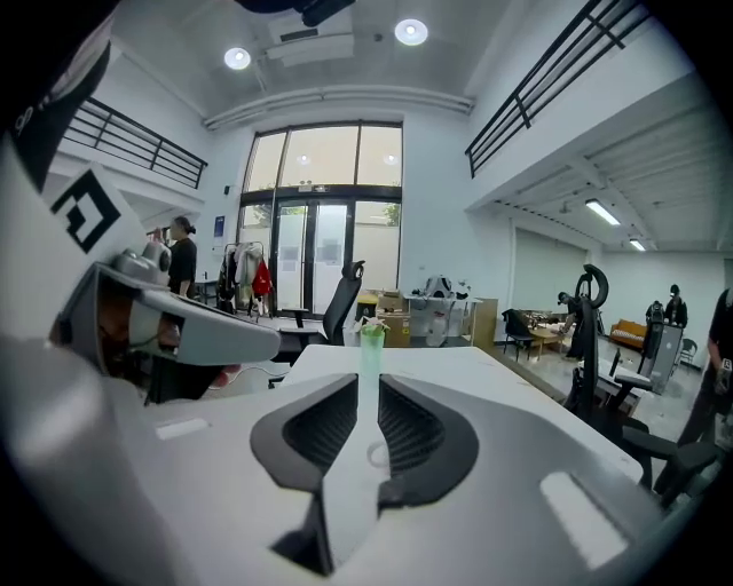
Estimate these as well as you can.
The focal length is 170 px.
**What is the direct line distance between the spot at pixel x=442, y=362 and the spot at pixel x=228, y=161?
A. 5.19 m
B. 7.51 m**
A.

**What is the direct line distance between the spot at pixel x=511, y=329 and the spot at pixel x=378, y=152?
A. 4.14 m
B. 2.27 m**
A.

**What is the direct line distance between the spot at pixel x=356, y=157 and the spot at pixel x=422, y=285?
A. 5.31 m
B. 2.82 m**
B.

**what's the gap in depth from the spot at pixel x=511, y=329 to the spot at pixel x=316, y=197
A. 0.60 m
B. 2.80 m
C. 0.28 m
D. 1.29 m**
A.

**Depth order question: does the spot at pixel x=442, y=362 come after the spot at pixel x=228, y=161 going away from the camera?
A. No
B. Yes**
A.

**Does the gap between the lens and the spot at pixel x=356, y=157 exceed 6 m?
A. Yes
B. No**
B.

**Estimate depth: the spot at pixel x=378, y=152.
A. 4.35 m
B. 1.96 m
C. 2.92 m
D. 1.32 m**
C.

